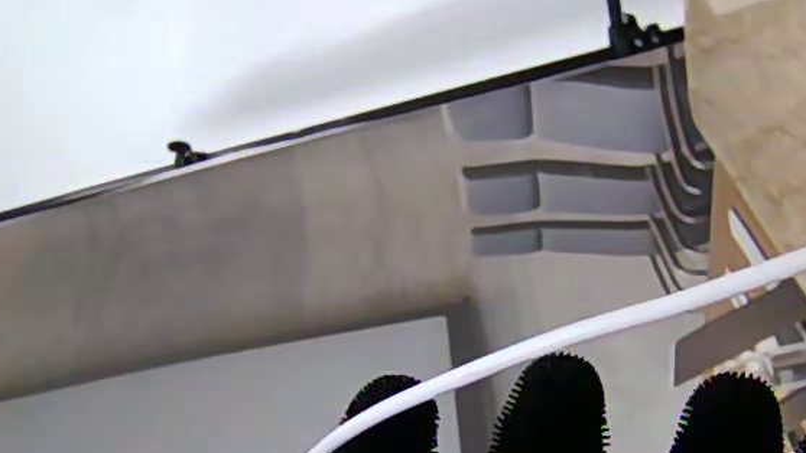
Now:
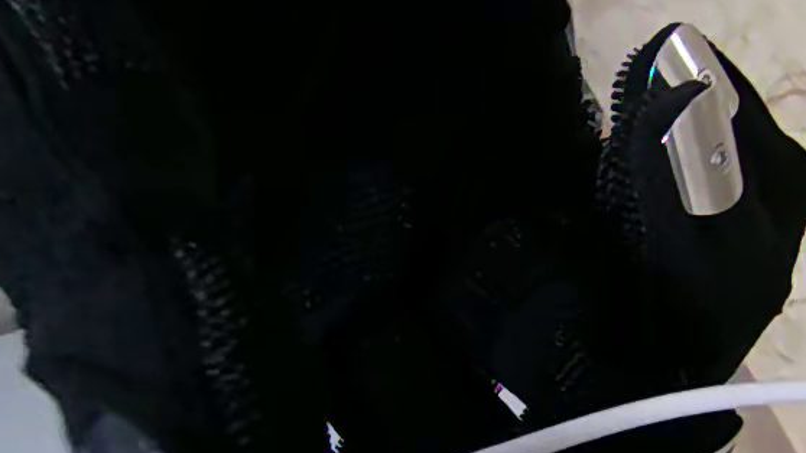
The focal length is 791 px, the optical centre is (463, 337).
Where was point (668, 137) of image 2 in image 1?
moved
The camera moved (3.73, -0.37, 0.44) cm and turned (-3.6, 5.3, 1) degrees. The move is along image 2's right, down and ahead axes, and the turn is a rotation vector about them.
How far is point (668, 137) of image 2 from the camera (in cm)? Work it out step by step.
Match in image 1: it moved, so can't triangulate
Depth: about 10.3 cm
